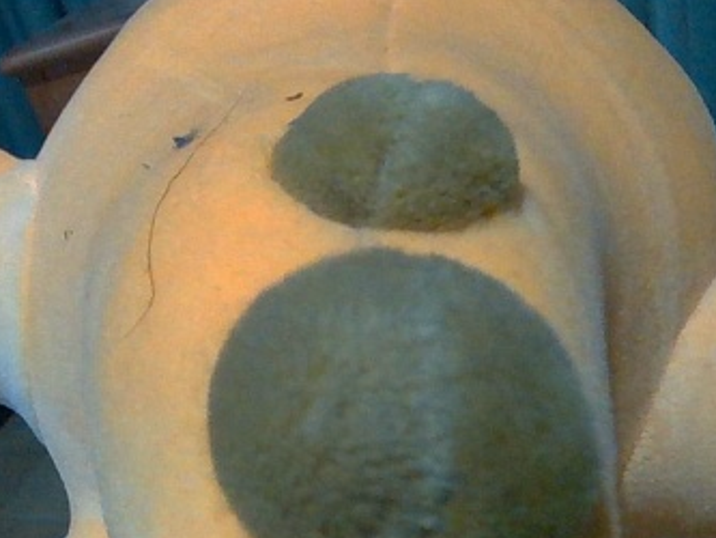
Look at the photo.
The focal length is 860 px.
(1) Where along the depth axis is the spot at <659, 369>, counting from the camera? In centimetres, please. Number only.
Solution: 12.2
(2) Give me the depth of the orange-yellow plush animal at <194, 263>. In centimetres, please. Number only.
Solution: 6.8
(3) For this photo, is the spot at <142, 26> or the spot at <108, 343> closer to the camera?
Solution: spot at <108, 343>
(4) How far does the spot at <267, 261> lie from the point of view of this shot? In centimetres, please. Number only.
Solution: 6.5
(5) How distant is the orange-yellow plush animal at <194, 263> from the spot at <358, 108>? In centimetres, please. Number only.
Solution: 1.8
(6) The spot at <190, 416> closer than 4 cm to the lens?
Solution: No.
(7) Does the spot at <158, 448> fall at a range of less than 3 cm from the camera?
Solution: No.
